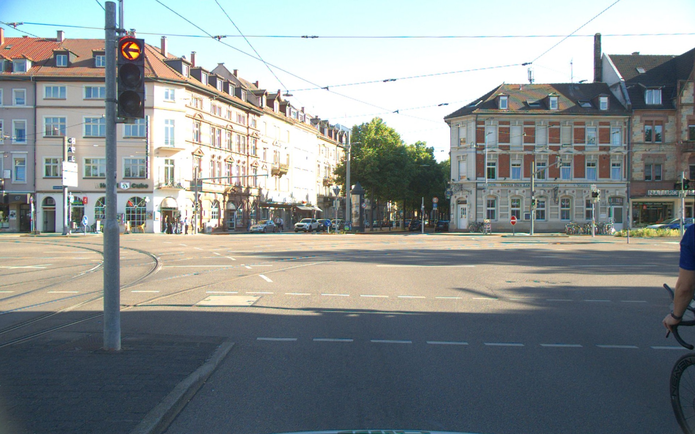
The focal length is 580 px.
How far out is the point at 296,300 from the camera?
32.5 ft

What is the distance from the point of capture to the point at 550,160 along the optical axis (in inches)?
2287

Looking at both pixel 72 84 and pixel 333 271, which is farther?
pixel 72 84

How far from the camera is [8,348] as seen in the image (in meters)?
6.17

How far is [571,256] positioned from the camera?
20740 mm

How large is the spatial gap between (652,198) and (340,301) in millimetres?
56944

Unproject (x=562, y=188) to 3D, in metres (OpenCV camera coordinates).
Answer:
(20.80, -2.34, 57.97)

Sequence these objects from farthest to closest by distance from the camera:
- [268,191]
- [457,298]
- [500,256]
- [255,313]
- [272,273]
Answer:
1. [268,191]
2. [500,256]
3. [272,273]
4. [457,298]
5. [255,313]

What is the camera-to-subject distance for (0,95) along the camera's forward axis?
188 feet

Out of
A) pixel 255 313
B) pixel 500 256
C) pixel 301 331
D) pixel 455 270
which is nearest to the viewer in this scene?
pixel 301 331

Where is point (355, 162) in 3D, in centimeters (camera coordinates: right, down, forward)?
(23, -572, 6882)

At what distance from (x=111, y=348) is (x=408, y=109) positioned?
18.8 metres

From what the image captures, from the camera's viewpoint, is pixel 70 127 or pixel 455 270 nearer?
pixel 455 270

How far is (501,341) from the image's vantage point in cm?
725

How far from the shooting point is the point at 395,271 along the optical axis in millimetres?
15353

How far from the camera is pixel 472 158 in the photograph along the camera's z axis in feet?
190

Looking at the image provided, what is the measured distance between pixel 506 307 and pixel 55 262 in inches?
534

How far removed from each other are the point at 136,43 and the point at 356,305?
5.27 meters

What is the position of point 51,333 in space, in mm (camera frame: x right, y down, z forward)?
(-3577, 1365, 6933)

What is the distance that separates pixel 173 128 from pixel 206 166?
633 centimetres

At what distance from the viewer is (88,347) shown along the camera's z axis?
623 cm

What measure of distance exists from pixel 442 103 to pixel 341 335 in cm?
1669

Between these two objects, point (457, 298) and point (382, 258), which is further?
point (382, 258)
